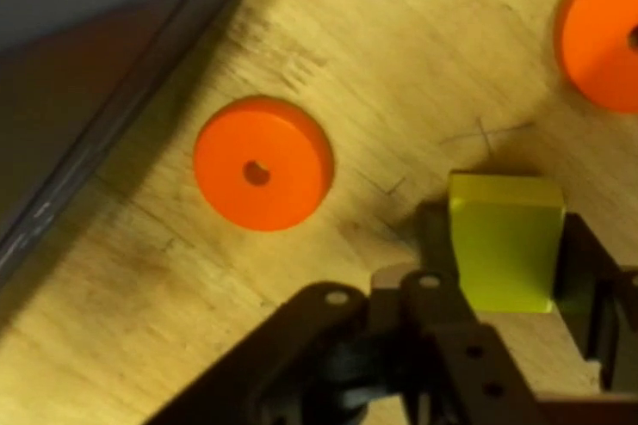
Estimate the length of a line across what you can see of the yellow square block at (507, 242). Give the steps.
Real size ~ 3.6 cm
Edges: (507, 175), (507, 312)
Apparent size = 312 - 175 = 137 px
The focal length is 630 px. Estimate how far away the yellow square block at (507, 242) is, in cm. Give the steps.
Depth = focal length * real size / apparent size = 630 * 3.6 / 137 = 16.6 cm
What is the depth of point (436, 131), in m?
0.165
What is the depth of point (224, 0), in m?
0.150
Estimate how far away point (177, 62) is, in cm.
16.1
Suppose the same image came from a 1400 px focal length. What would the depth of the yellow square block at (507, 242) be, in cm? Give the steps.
Depth = focal length * real size / apparent size = 1400 * 3.6 / 137 = 36.8 cm
